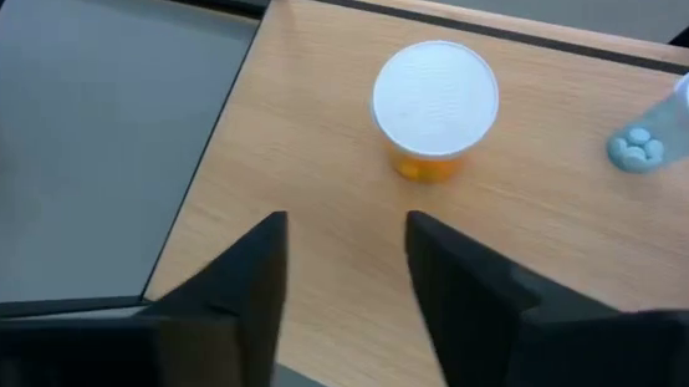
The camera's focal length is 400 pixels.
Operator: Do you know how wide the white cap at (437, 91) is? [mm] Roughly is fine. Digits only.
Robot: 44
